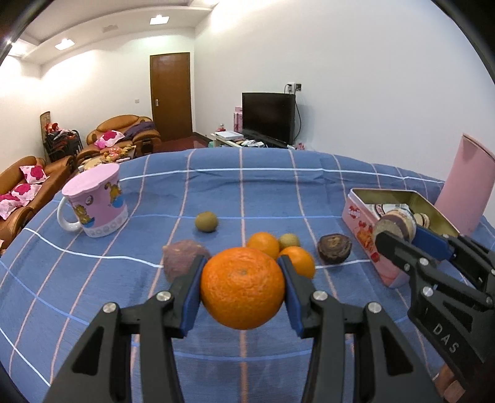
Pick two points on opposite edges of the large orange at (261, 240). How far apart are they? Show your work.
Actual span: about 3.2 cm
Edge pixels: (250, 236), (279, 249)
Span in pixels = sqrt((279 - 250)^2 + (249 - 236)^2) = 32 px
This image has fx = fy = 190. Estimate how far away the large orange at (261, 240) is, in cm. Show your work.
Depth = focal length * actual span / span in pixels = 190 * 3.2 / 32 = 19.0 cm
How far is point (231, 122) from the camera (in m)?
2.541
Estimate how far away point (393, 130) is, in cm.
80.8
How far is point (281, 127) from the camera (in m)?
1.514
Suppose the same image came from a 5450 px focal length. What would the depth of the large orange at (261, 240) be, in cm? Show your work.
Depth = focal length * actual span / span in pixels = 5450 * 3.2 / 32 = 545.0 cm
